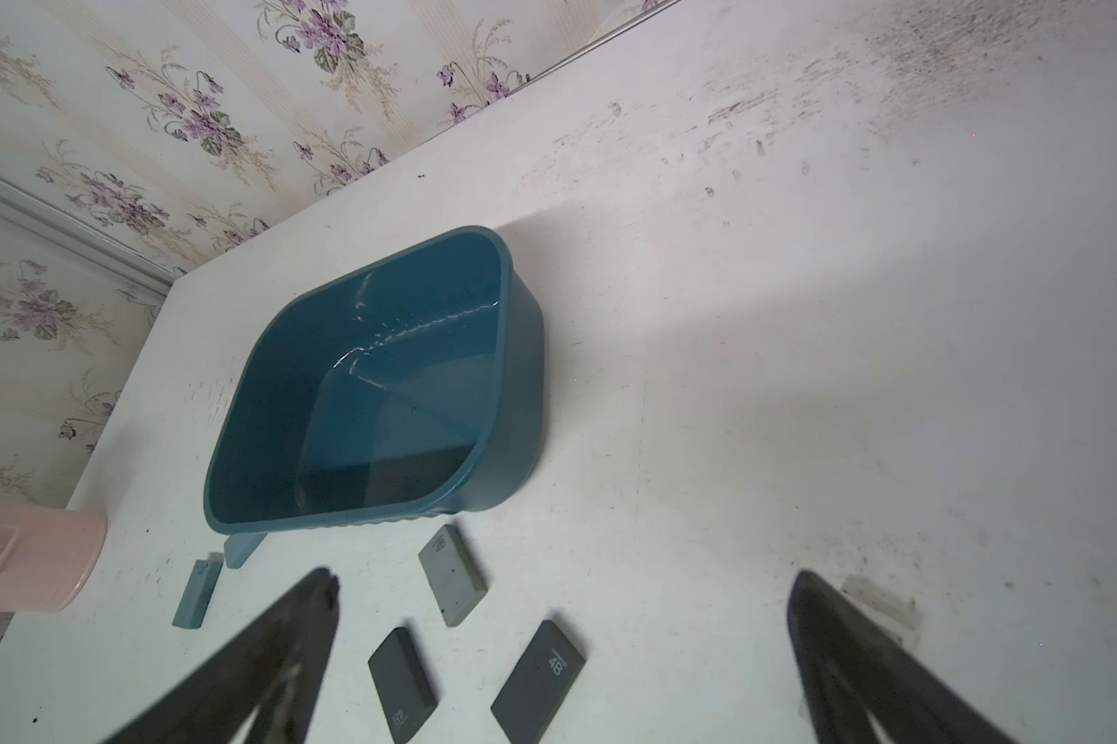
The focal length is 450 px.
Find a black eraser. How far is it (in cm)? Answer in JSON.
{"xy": [547, 669], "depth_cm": 21.2}
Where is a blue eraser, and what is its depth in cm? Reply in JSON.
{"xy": [242, 549], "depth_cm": 35.4}
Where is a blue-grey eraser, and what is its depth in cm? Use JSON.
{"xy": [207, 569], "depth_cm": 36.5}
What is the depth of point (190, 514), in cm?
42.6
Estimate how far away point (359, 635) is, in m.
0.279
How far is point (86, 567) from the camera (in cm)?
46.7
